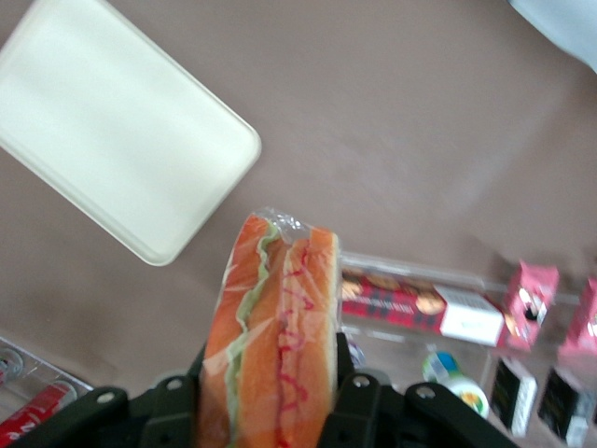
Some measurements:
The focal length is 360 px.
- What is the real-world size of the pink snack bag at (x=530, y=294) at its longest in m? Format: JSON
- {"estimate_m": 0.124}
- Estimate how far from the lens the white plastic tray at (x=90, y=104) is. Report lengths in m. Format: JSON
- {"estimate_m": 0.538}
